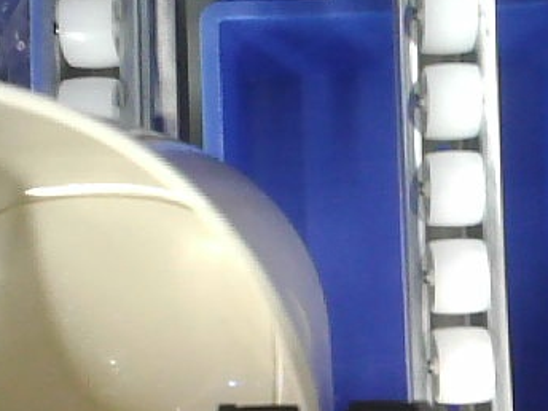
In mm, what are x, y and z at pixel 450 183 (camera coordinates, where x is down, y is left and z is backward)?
(-9, -70, -309)

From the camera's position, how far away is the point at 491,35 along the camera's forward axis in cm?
32.0

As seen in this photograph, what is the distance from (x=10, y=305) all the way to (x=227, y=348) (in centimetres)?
4.9

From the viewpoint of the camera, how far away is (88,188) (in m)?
0.171

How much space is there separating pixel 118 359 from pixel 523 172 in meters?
0.677

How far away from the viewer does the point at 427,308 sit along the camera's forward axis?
1.025 ft

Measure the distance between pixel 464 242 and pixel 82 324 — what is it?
0.177 m

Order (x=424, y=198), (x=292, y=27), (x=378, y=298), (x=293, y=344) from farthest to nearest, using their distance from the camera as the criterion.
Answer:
(x=378, y=298), (x=292, y=27), (x=424, y=198), (x=293, y=344)

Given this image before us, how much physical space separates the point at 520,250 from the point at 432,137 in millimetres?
504

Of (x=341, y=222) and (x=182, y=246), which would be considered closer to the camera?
(x=182, y=246)

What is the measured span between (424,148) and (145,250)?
0.573 feet

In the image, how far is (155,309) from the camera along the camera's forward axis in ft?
0.569

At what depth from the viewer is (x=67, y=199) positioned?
0.173m

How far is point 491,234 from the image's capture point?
0.312m

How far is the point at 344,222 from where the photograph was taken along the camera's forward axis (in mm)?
814

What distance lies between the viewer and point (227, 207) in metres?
0.115

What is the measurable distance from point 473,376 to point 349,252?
1.661ft

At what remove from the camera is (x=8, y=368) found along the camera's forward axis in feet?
0.582

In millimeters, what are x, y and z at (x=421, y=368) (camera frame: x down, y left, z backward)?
(66, -59, -313)

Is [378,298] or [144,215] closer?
[144,215]

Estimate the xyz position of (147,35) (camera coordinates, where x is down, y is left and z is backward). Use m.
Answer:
(-0.071, 0.053, -0.342)

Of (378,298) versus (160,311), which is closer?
(160,311)

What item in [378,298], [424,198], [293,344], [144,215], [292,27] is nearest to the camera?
[293,344]
